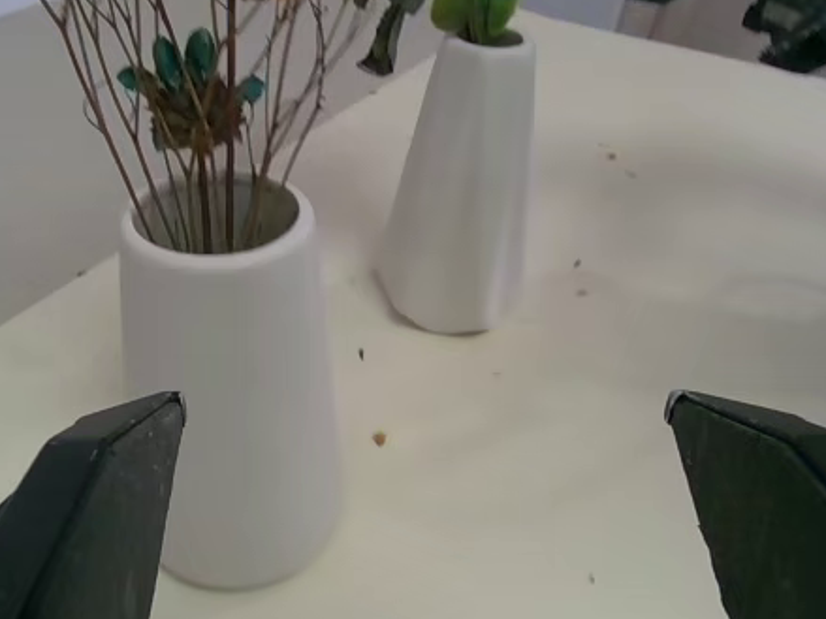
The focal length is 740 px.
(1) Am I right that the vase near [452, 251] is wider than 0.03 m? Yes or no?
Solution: yes
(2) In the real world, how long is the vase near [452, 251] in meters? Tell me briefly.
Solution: About 0.137 m, I think.
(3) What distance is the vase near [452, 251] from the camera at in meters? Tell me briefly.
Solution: Close to 0.353 m.
